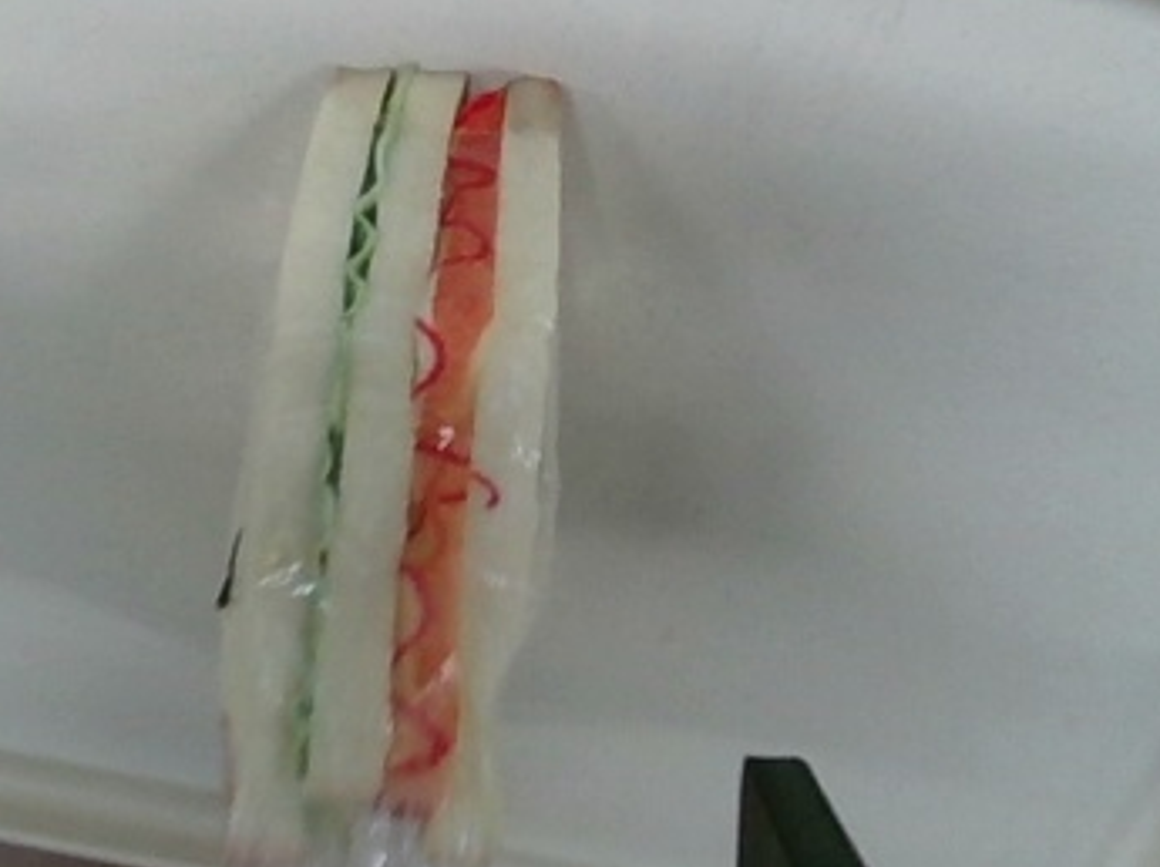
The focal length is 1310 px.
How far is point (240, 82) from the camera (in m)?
0.264
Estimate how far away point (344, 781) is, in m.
0.204
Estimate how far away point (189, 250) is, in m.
0.278
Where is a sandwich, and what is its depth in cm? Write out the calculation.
Position in the image: (388, 509)
Edge pixels: (240, 487), (552, 537)
Apparent span = √((552 − 240)² + (537 − 487)²) = 316 px
Real span ≈ 5.3 cm
Distance from the camera = focal length × real span ÷ apparent span = 1310 × 5.3 ÷ 316 = 22.0 cm
